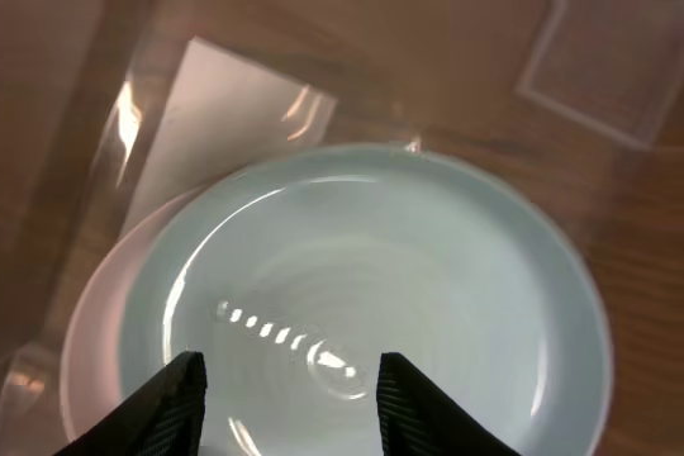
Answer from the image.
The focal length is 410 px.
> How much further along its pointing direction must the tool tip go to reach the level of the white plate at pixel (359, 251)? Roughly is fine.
About 10 cm.
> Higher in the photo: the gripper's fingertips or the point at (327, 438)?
The gripper's fingertips.
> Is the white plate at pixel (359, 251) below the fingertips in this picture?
No.
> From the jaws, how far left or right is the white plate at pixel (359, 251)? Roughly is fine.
Right 3 cm.
